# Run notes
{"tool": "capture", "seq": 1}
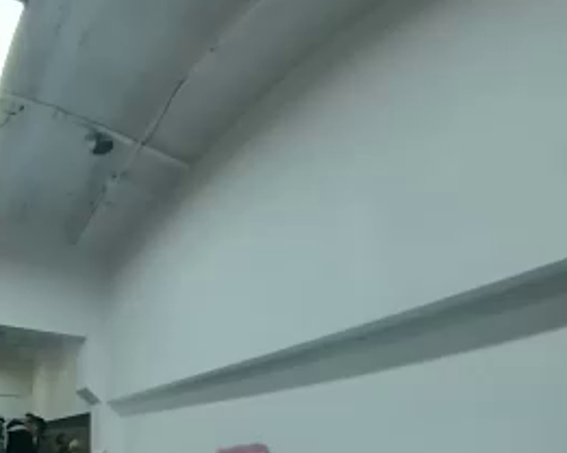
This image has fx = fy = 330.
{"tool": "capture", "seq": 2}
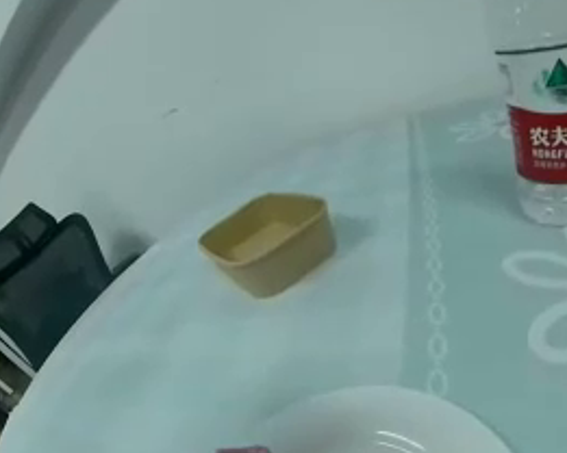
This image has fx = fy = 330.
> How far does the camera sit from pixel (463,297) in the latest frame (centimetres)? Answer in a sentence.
The z-distance from the camera to pixel (463,297) in the latest frame is 21 centimetres.
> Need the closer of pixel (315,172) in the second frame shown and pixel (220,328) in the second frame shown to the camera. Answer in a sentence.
For pixel (315,172) in the second frame shown versus pixel (220,328) in the second frame shown, closer to the camera is pixel (220,328) in the second frame shown.
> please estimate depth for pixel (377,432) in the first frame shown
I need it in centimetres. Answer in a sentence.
The depth of pixel (377,432) in the first frame shown is 106 centimetres.
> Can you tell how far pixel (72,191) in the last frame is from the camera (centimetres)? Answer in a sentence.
The distance between the lens and pixel (72,191) in the last frame is 133 centimetres.
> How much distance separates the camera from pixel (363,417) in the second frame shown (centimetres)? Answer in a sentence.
From where the picture was taken, pixel (363,417) in the second frame shown is about 15 centimetres away.
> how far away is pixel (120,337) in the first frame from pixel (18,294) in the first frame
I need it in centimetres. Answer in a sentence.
The real-world distance between pixel (18,294) in the first frame and pixel (120,337) in the first frame is approximately 109 centimetres.
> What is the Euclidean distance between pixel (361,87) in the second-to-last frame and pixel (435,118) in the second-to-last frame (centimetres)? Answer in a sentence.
The straight-line distance between pixel (361,87) in the second-to-last frame and pixel (435,118) in the second-to-last frame is 44 centimetres.
